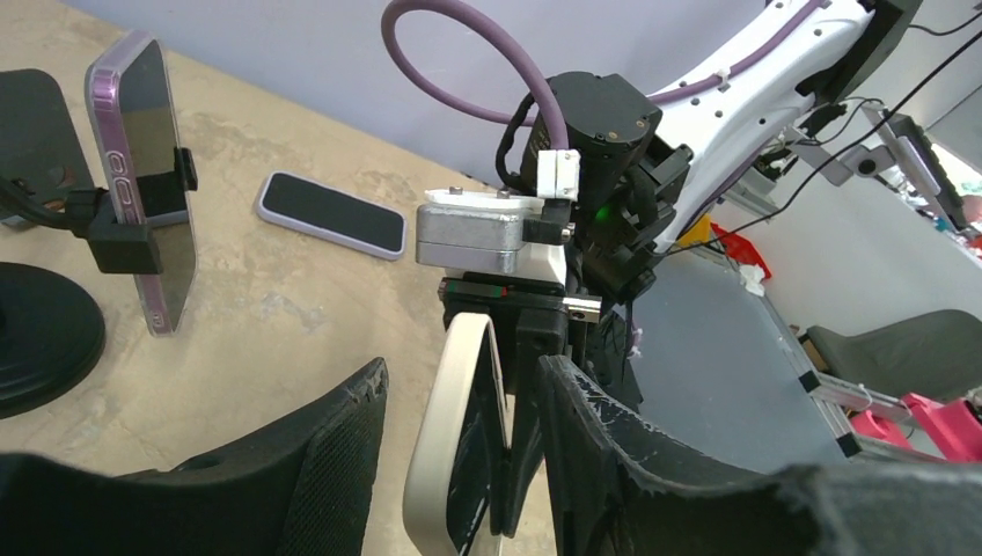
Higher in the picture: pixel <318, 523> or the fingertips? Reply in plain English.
The fingertips are higher in the picture.
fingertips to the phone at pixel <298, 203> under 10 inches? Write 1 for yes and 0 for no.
0
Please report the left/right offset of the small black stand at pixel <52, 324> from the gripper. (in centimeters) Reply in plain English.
Measured sideways from the fingers, the position of the small black stand at pixel <52, 324> is 27.6 centimeters left.
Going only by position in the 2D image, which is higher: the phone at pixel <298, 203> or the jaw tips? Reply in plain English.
In the 2D image, the phone at pixel <298, 203> appears higher than the jaw tips.
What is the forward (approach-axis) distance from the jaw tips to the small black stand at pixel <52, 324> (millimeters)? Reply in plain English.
Along the tool axis, the small black stand at pixel <52, 324> sits beyond the tool tip by 110 millimeters.
